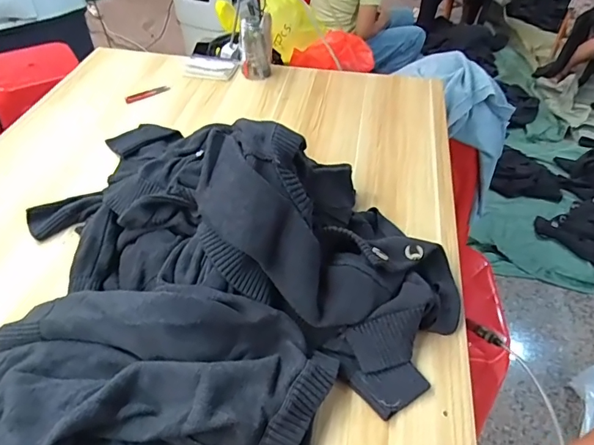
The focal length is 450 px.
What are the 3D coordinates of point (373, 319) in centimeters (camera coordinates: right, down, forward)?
(10.8, 13.9, 63.4)

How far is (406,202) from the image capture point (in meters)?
0.854

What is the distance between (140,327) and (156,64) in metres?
0.918

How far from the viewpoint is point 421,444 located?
562 millimetres

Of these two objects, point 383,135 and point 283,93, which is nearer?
point 383,135

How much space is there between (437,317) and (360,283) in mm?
127

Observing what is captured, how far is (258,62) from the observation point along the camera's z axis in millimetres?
1160

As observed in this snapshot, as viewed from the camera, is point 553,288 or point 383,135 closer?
point 383,135

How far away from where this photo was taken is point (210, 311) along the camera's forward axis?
56.5cm

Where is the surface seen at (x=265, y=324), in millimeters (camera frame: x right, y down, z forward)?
(-41, 135, 588)

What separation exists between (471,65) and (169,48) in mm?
1872

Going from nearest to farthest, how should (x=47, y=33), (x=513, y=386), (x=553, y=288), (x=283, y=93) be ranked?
(x=283, y=93) < (x=513, y=386) < (x=553, y=288) < (x=47, y=33)

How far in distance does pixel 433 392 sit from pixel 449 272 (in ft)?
0.625

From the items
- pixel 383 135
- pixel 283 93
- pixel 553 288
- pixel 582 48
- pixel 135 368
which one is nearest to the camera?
pixel 135 368

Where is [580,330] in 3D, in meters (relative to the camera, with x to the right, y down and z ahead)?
(0.933, 0.355, 1.469)

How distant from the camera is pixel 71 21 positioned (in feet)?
6.495

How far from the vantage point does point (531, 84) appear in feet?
8.203

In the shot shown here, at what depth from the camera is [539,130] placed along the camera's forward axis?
7.315ft

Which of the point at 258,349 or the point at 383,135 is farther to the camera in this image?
the point at 383,135

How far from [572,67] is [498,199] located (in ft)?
3.742

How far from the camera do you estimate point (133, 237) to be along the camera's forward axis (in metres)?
0.699

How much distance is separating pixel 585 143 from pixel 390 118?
5.251ft

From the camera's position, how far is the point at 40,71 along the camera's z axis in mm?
1607
